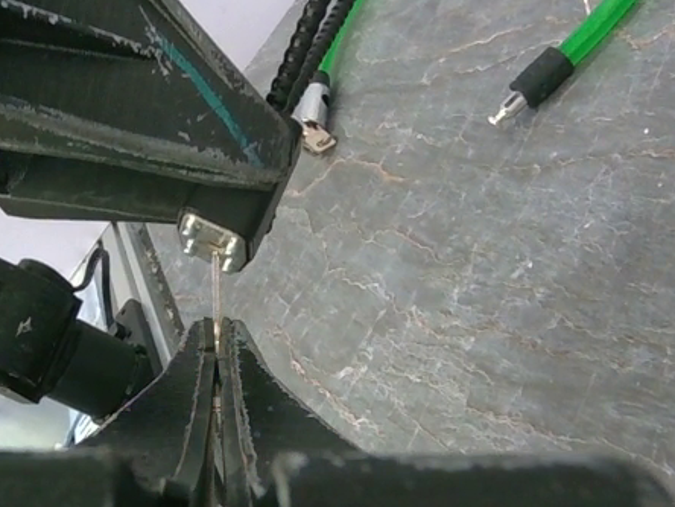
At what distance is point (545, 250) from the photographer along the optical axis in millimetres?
298

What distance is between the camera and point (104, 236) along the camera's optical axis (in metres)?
0.74

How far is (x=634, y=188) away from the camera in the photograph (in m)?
0.28

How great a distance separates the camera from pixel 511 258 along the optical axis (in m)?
0.31

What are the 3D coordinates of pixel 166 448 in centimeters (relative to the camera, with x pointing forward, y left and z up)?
(7.5, 2.0, -2.3)

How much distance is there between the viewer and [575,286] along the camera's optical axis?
27.8cm

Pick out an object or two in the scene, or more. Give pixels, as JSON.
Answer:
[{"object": "thin silver key", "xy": [215, 290]}]

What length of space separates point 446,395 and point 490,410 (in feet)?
0.08

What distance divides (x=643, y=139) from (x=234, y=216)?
21.2cm

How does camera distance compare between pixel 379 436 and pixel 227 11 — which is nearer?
pixel 379 436

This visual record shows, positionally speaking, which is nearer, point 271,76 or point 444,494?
point 444,494

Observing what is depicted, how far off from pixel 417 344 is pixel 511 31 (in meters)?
0.19

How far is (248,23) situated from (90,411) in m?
0.47

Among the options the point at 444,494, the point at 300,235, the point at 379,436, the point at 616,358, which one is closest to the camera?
the point at 444,494

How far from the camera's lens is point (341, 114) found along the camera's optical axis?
1.589 feet

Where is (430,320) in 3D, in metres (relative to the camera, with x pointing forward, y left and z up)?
(0.322, -0.042, -0.032)

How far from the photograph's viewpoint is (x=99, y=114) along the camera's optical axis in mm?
132

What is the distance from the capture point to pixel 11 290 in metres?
0.41
